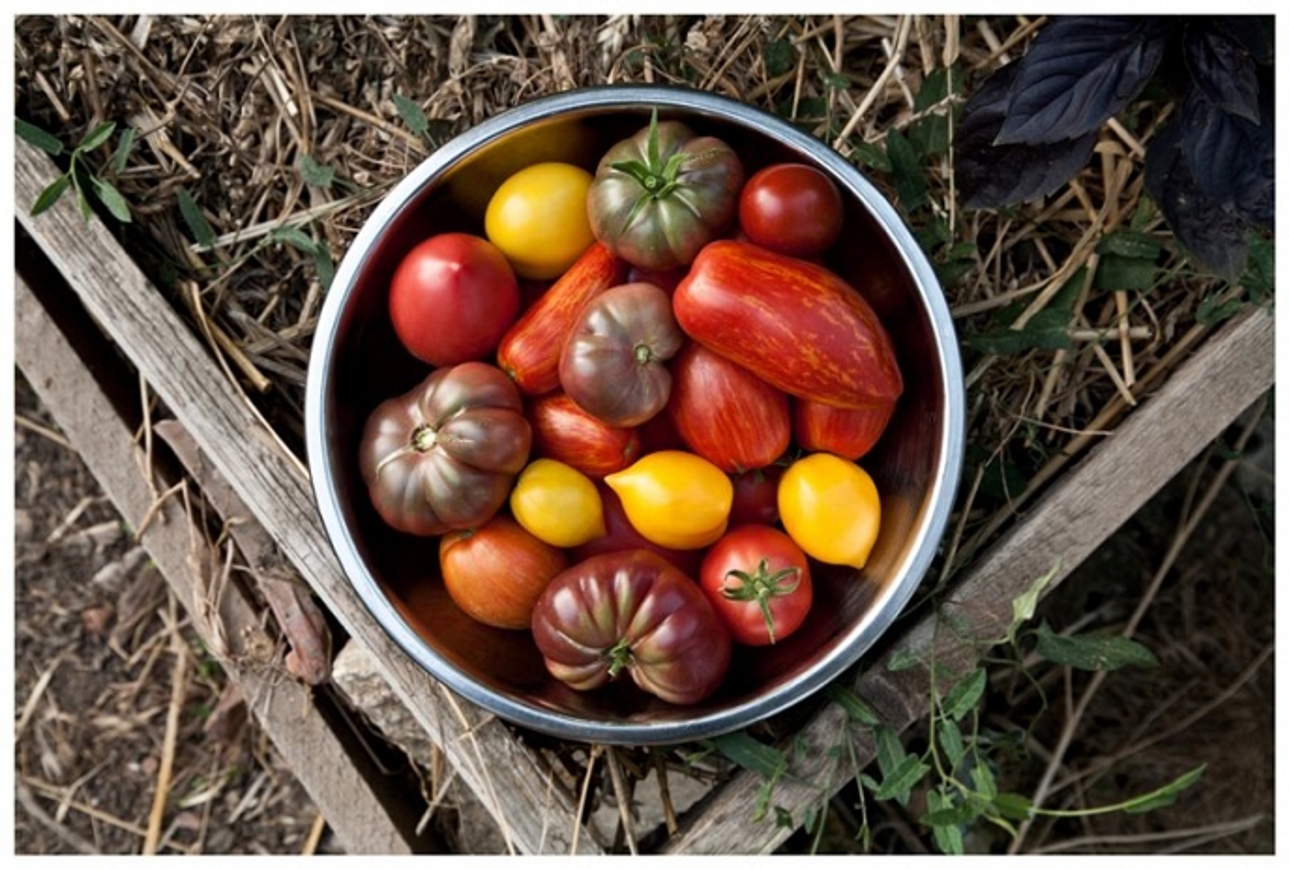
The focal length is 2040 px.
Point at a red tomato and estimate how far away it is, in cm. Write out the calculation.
Pixel: (452, 298)
Endpoints: (418, 358), (486, 240)
Apparent size = √((486 - 418)² + (358 - 240)²) = 136 px
Real size ≈ 6.0 cm
Distance = focal length × real size / apparent size = 2040 × 6.0 / 136 = 90.0 cm
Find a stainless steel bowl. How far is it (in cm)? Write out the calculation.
Pixel: (385, 373)
Endpoints: (311, 356), (952, 491)
Apparent size = √((952 - 311)² + (491 - 356)²) = 655 px
Real size ≈ 29.2 cm
Distance = focal length × real size / apparent size = 2040 × 29.2 / 655 = 90.9 cm
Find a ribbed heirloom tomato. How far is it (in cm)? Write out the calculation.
Pixel: (632, 628)
Endpoints: (538, 602), (729, 654)
Apparent size = √((729 - 538)² + (654 - 602)²) = 198 px
Real size ≈ 8.6 cm
Distance = focal length × real size / apparent size = 2040 × 8.6 / 198 = 88.6 cm
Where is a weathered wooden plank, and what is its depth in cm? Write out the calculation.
Pixel: (285, 506)
Endpoints: (15, 163), (561, 849)
Apparent size = √((561 - 15)² + (849 - 163)²) = 877 px
Real size ≈ 41.6 cm
Distance = focal length × real size / apparent size = 2040 × 41.6 / 877 = 96.8 cm
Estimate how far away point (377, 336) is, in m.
0.945
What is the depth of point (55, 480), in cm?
119.3
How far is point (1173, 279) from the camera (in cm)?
98.2
